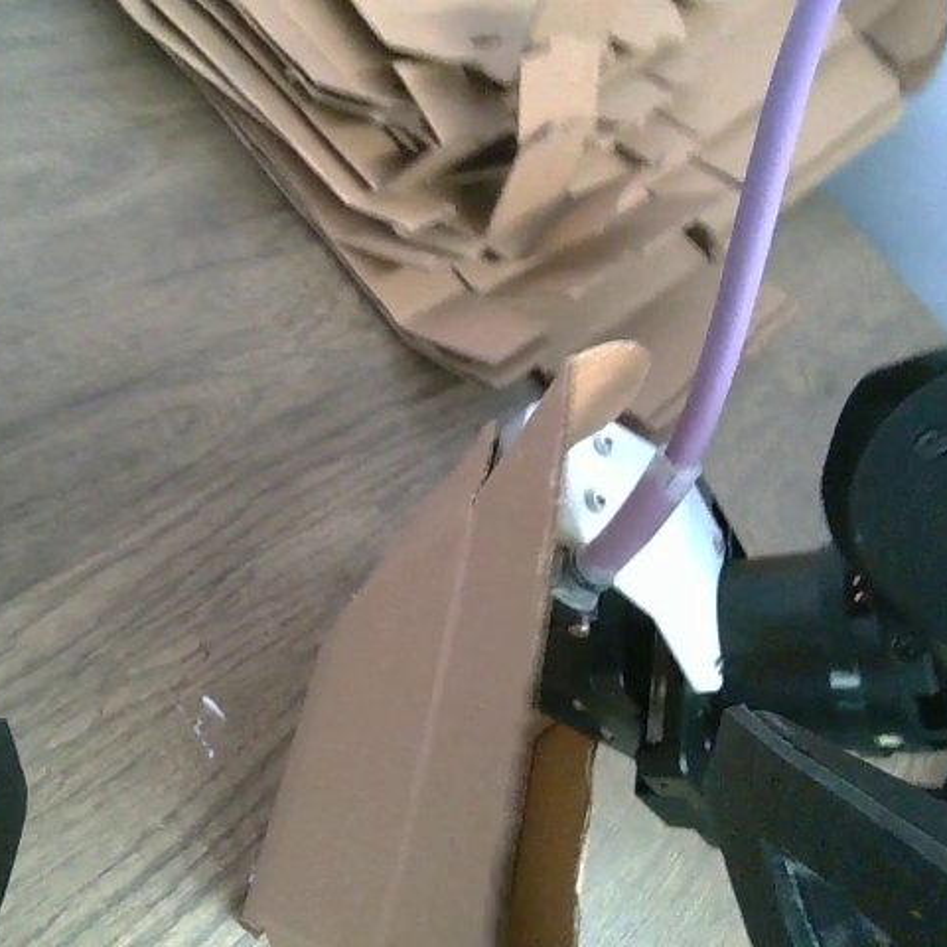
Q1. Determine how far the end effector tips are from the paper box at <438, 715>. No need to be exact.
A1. The gap from the gripper tips to the paper box at <438, 715> is around 6 cm.

